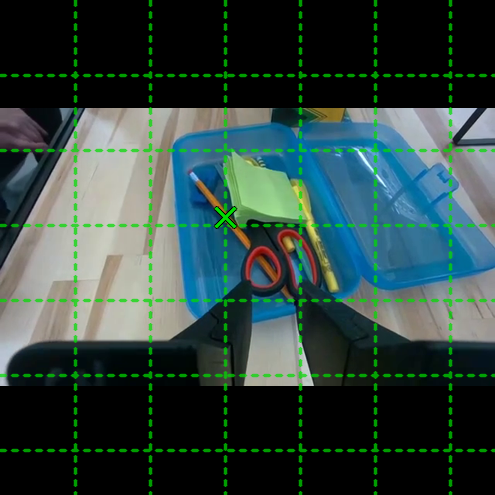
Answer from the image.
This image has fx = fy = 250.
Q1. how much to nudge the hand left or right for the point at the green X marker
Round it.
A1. left 3 centimeters

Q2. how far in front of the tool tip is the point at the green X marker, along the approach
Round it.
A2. around 16 centimeters

